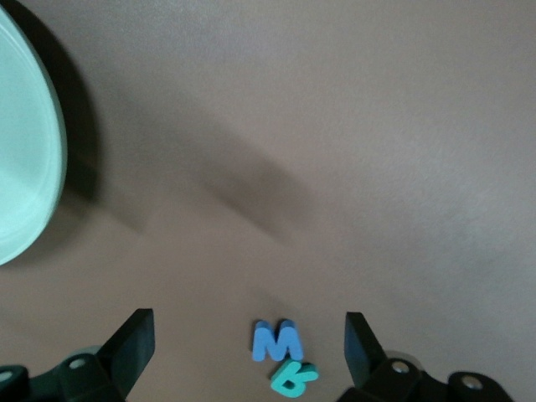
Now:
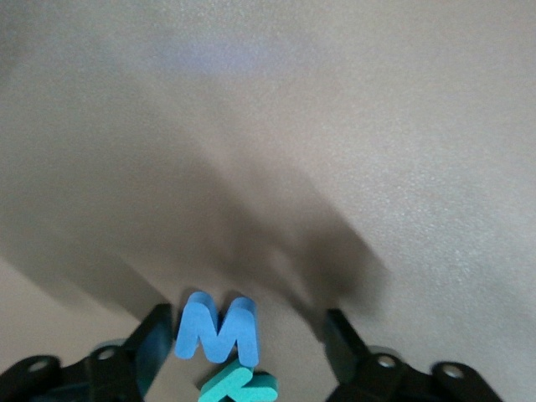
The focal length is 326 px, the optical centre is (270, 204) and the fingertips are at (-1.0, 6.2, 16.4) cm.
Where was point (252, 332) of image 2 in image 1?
[296, 340]
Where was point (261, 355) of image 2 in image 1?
[304, 352]
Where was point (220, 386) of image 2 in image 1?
[282, 375]
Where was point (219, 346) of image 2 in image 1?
[278, 350]
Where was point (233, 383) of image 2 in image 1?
[290, 372]
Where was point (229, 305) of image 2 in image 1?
[279, 325]
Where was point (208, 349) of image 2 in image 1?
[272, 353]
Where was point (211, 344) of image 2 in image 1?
[273, 350]
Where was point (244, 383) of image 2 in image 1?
[297, 370]
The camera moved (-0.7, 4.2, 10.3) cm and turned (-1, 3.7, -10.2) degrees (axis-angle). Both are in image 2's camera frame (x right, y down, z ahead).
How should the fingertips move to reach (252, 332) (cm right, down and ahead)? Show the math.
In image 1: (296, 340)
Lens distortion: small
Without the rotation = (296, 340) rotated by (1, -3.7, 10.2) degrees = (251, 334)
Parallax in y = 334 - 332 = 2 px, too small to triangulate
Depth ≈ 14.1 cm
Right of the camera = (x - centre x) · depth / focal length = (252 - 270) · 14.1 / 326 = -0.8 cm
Down from the camera = (y - centre y) · depth / focal length = (332 - 204) · 14.1 / 326 = 5.5 cm
Offset = (right, down, depth) - fingertips = (-0.8, 5.5, 14.1) - (-1.0, 6.2, 16.4) = (0.2, -0.7, -2.3) cm
Between the fingers? yes
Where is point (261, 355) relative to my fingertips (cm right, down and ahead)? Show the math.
In image 1: (304, 352)
Lens distortion: small
Without the rotation = (304, 352) rotated by (1, -3.7, 10.2) degrees = (257, 347)
Parallax in y = 347 - 355 = -8 px, too small to triangulate
Depth ≈ 15.4 cm
Right of the camera = (x - centre x) · depth / focal length = (261 - 270) · 15.4 / 326 = -0.4 cm
Down from the camera = (y - centre y) · depth / focal length = (355 - 204) · 15.4 / 326 = 7.1 cm
Offset = (right, down, depth) - fingertips = (-0.4, 7.1, 15.4) - (-1.0, 6.2, 16.4) = (0.6, 0.9, -1.0) cm
Between the fingers? yes
